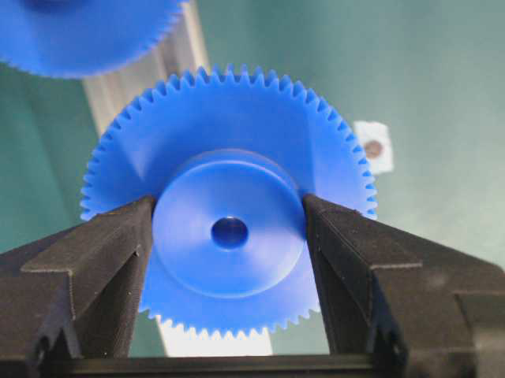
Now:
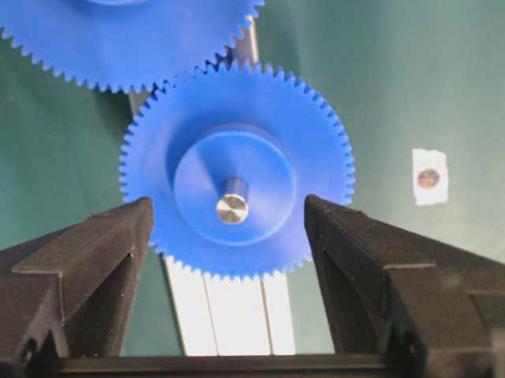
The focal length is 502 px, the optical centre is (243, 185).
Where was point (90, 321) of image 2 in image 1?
on the gripper
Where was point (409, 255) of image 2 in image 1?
on the gripper
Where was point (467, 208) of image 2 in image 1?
[412, 175]
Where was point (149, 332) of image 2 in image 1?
hidden
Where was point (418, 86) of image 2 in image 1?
[355, 63]
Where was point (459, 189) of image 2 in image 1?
[403, 157]
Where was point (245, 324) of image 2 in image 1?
hidden
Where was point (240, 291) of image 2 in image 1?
hidden
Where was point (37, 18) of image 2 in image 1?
out of view
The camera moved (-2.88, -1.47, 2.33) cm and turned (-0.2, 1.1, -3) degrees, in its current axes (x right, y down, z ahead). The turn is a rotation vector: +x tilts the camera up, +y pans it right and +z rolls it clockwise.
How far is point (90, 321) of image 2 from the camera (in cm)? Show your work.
Match in image 1: it moves with the camera, so can't triangulate
Depth ≈ 12.9 cm
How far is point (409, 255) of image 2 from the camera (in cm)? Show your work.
Match in image 1: it moves with the camera, so can't triangulate
Depth ≈ 9.9 cm
